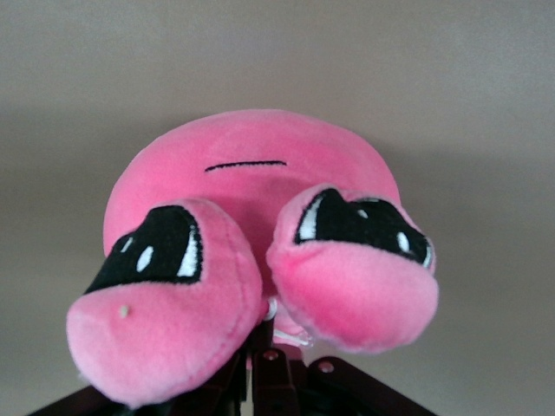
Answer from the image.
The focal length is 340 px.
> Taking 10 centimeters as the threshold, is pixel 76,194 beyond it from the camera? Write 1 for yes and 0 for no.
1
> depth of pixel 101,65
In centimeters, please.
approx. 24.5 centimeters
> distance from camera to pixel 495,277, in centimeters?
approx. 30.6 centimeters
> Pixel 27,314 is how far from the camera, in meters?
approx. 0.324 meters
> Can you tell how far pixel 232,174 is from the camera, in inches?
approx. 6.8 inches
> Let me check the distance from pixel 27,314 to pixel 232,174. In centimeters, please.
approx. 29.4 centimeters
